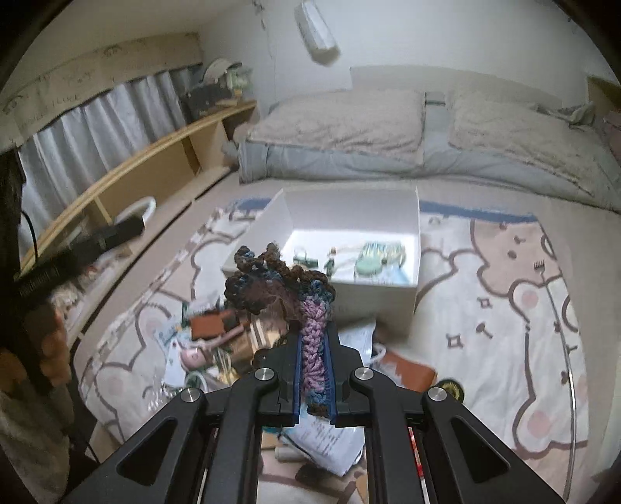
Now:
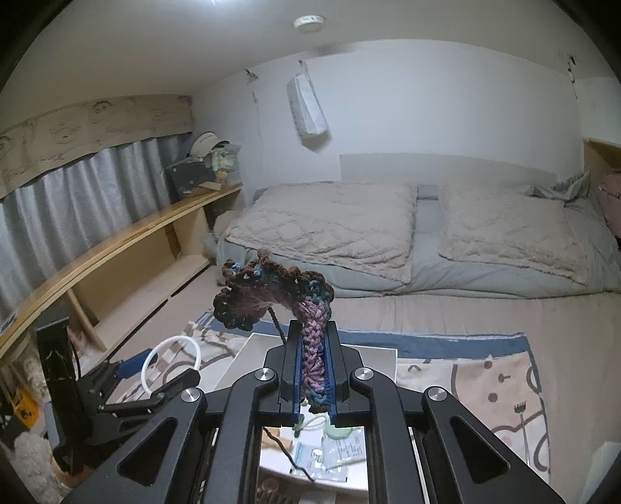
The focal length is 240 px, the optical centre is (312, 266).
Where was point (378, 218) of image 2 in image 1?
[389, 113]
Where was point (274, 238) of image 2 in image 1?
[293, 134]
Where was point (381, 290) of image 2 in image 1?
[397, 173]
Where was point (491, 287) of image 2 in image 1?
[500, 176]
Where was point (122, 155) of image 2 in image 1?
[137, 88]
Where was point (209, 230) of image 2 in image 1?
[228, 140]
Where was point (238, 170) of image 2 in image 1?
[252, 89]
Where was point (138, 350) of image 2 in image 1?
[164, 246]
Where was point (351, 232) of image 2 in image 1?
[365, 124]
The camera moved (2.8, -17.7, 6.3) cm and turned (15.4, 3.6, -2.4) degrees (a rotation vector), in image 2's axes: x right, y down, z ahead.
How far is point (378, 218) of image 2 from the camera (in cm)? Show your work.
In image 1: (389, 113)
Lens distortion: too large to triangulate
Depth by eye ≈ 82.6 cm
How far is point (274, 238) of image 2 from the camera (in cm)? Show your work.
In image 1: (293, 134)
Lens distortion: too large to triangulate
Depth by eye ≈ 85.2 cm
